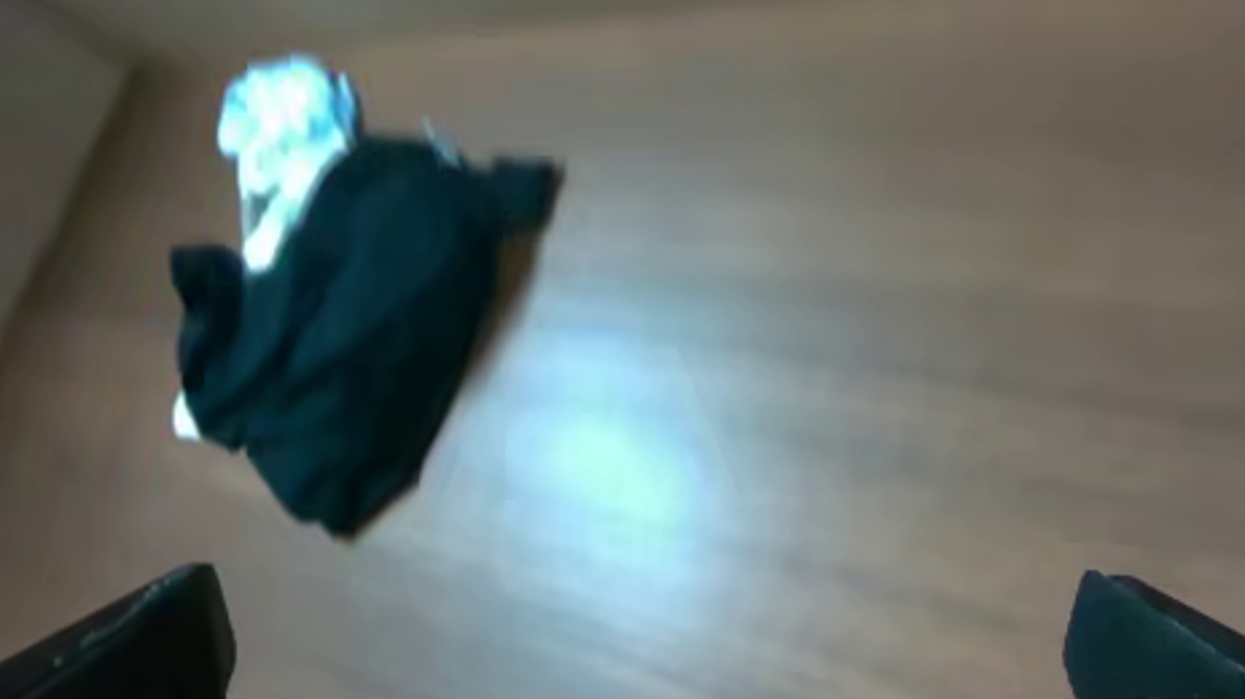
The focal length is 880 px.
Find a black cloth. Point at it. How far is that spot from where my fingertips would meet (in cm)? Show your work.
Where the fingertips would meet: at (667, 613), depth ~ 9.5 cm
Black cloth: at (329, 340), depth ~ 53.4 cm
Forward = object depth - fingertip depth = 53.4 - 9.5 = 43.9 cm
Right of the fingertips ~ -20.8 cm
Down from the fingertips ~ -0.6 cm
Distance = sqrt(forward**2 + right**2 + down**2) = sqrt(43.9**2 + (-20.8)**2 + (-0.6)**2) = 48.6 cm
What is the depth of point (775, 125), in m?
0.517
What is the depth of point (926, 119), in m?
0.473
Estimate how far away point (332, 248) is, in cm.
56.4
